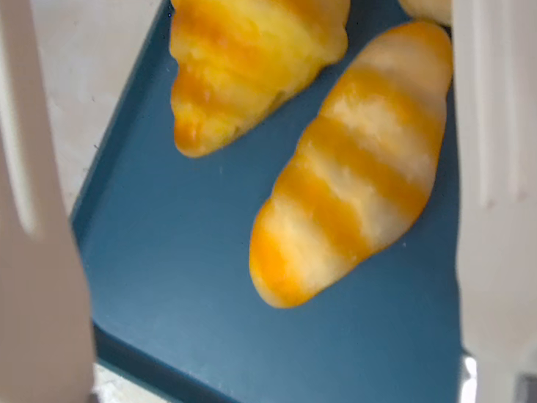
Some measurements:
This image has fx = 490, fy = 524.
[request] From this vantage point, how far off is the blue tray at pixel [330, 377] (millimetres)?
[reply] approximately 234 mm
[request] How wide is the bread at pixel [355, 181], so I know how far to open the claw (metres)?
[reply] approximately 0.059 m
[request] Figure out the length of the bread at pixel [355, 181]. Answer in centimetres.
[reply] approximately 12.8 cm
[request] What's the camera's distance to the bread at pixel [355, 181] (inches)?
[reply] approximately 7.8 in
